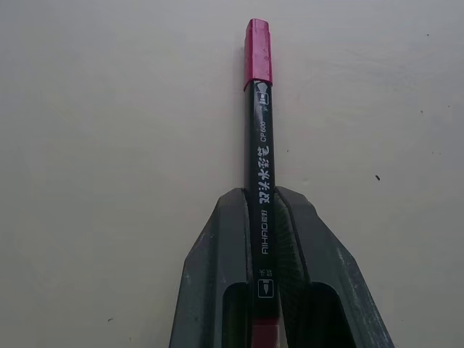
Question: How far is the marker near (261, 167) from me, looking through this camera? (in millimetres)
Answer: 100 millimetres.

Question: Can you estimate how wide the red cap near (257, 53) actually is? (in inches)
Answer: 0.4 inches.

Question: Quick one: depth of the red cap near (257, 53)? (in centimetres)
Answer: 11.8 centimetres.

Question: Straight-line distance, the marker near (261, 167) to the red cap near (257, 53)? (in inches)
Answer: 2.0 inches.

